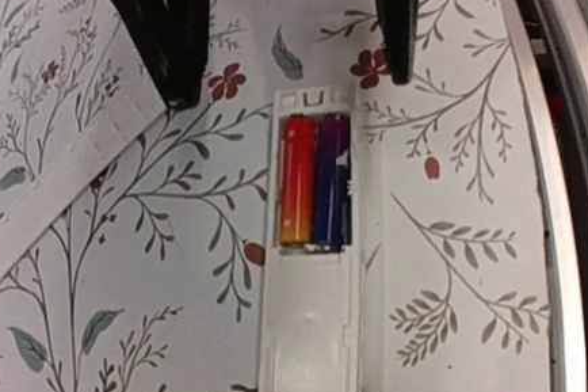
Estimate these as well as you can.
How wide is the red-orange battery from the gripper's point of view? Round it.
Around 1 centimeter, I'd say.
